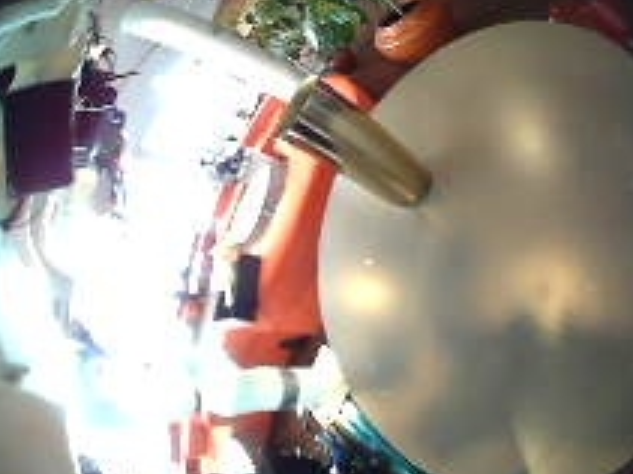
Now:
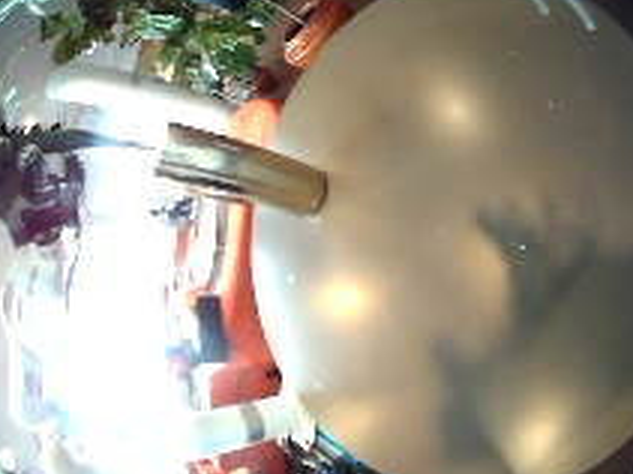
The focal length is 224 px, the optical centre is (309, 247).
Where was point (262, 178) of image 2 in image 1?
[382, 162]
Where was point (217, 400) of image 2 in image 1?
[227, 355]
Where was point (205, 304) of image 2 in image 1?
[247, 262]
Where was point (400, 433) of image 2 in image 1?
[442, 426]
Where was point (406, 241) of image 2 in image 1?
[498, 259]
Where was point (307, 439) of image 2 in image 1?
[329, 416]
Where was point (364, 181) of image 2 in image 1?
[468, 193]
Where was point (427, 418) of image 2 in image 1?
[472, 416]
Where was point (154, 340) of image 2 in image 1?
[174, 283]
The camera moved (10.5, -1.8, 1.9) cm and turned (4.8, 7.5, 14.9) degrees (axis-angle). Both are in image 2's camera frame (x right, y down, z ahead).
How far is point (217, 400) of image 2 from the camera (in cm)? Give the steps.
Match in image 1: (227, 355)
Lens distortion: too large to triangulate
Estimated depth ≈ 136.3 cm
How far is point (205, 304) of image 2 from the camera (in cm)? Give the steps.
Match in image 1: (247, 262)
Lens distortion: too large to triangulate
Estimated depth ≈ 112.2 cm
